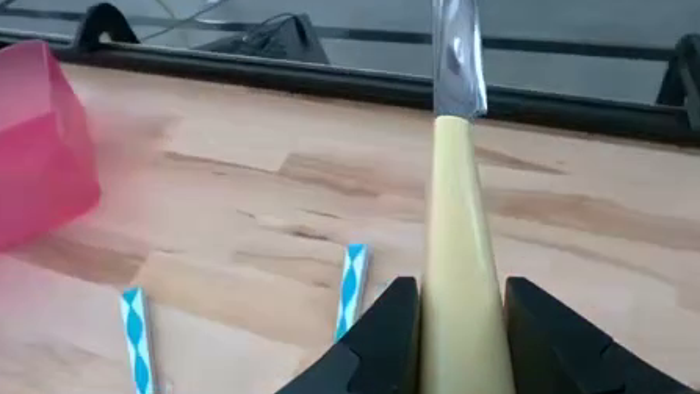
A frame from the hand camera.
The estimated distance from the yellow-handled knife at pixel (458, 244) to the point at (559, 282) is 23.9 cm.
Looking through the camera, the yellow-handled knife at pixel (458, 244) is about 10.4 cm away.
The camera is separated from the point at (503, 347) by 8.5 cm.
